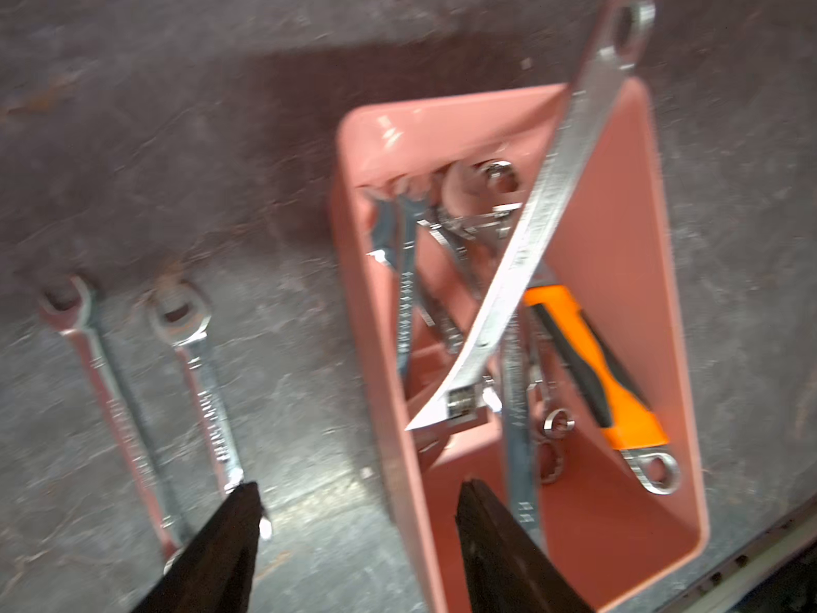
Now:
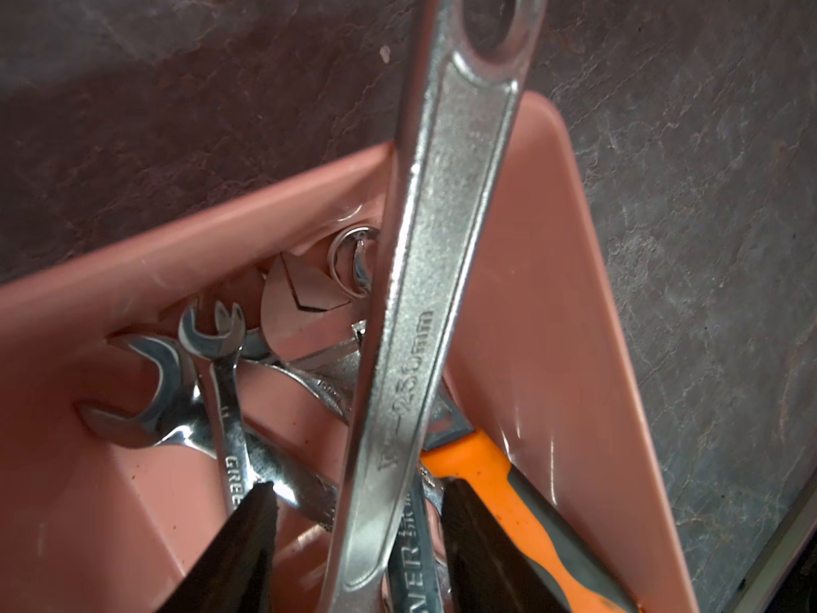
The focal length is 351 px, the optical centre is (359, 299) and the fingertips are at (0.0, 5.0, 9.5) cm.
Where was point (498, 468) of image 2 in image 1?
[570, 305]
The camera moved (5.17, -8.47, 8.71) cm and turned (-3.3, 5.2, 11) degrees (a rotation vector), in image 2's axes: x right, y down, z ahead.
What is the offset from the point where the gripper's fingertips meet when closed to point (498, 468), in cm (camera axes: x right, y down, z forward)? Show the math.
Match in image 1: (570, 305)
Lens distortion: small
Without the rotation = (570, 305) rotated by (3.3, -5.2, -11) degrees = (525, 249)
Parallax in y = 249 - 468 = -219 px
Pixels from centre = 249 - 299 = -50 px
Depth = (focal length * move down - pixels from centre * move ahead) / parallax = (351 * (-8.47) - (-50) * 8.71) / (-219) = (-2972.97 - (-435.5)) / (-219) = -2537.47 / (-219) = 11.6 cm
Right of the camera: about 4.6 cm
Down from the camera: about 5.3 cm
From the fingertips = (right, down, depth) - fingertips = (4.6, 5.3, 11.6) - (0.0, 5.0, 9.5) = (4.6, 0.3, 2.1) cm
Between the fingers? no
